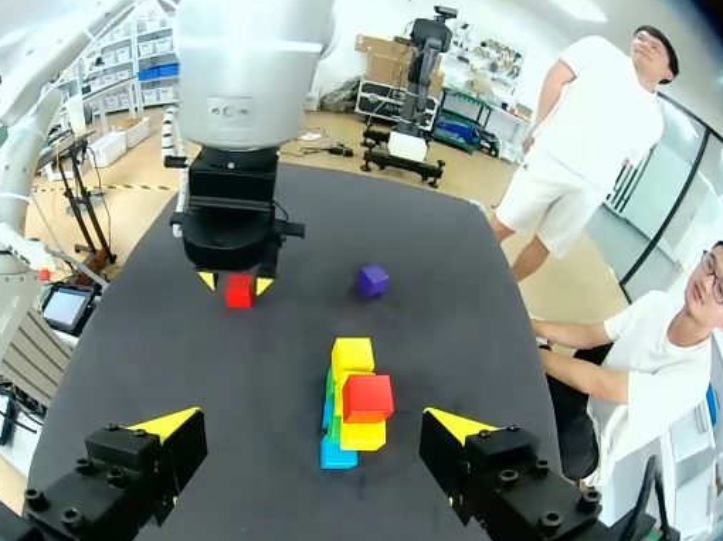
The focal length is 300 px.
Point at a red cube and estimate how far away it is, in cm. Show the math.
Position in the image: (366, 393)
Edge pixels: (343, 398), (393, 398)
Size in the image = 393 − 343 = 50 px
True size ≈ 3.5 cm
Distance from the camera = focal length × true size ÷ size in the image = 300 × 3.5 ÷ 50 = 21.0 cm
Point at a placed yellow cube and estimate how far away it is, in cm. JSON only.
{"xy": [357, 435], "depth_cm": 21.3}
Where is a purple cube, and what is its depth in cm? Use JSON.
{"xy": [373, 279], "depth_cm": 39.5}
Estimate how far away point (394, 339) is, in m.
0.372
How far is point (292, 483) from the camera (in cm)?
25.4
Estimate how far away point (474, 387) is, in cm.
33.9
